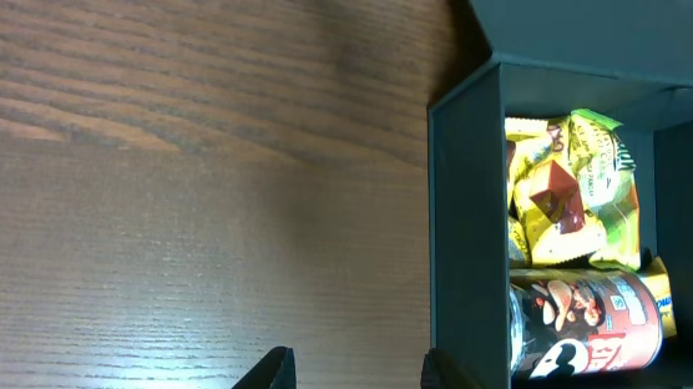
Which is positioned farther from the gripper's fingertips, the box seen at (633, 60) or the snack can seen at (586, 319)?
The box.
In this photo, which way must the dark lid seen at (647, 39) travel vertically to reach the snack can seen at (586, 319): up or down?
Down.
is the dark lid seen at (647, 39) on the right or left of the robot hand in this shot?
Right.
